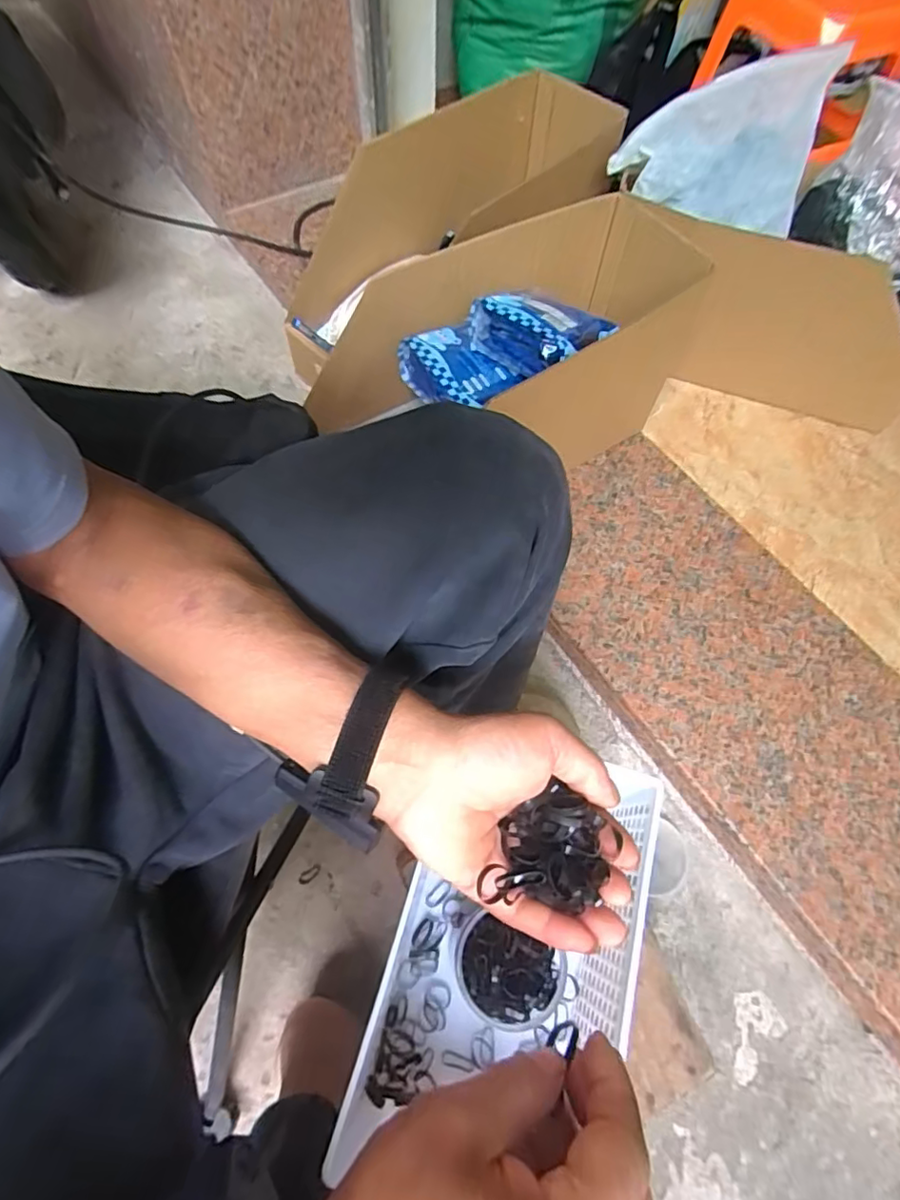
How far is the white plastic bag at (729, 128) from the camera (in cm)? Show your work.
Edge pixels: (848, 43), (779, 238)
Actual span ≈ 28.4 cm
Apparent span = sqrt((848 - 779)^2 + (238 - 43)^2) = 207 px
Focal length ≈ 560 px
Depth = focal length * actual span / apparent span = 560 * 28.4 / 207 = 76.8 cm
